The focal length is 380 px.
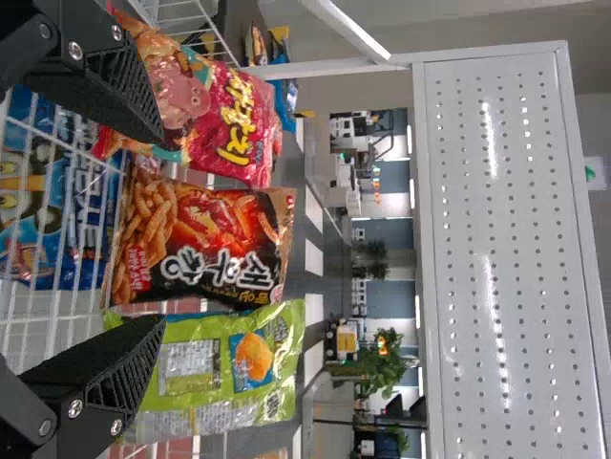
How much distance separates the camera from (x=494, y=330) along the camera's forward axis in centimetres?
42.0

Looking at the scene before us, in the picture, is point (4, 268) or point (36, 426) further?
point (4, 268)

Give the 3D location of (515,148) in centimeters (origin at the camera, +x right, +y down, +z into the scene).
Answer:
(24.9, -9.6, 45.4)

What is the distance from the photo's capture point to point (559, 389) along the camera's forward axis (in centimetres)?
39.7

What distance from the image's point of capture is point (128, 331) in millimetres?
142

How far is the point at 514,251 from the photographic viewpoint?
0.43 meters

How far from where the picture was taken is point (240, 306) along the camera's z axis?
1.436 ft

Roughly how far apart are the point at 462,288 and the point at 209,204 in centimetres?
30.8

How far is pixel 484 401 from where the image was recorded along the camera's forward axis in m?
0.41

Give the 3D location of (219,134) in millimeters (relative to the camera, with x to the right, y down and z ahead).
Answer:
(-105, -108, 437)

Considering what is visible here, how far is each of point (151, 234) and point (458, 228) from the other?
0.35 metres

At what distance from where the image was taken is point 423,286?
1.449 feet

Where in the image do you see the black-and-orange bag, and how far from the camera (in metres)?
(205, 240), 0.426 metres

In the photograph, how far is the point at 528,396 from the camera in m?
0.40

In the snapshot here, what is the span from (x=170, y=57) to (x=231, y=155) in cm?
12.3

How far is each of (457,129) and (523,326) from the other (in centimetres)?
24.5

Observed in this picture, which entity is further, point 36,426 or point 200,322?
point 200,322
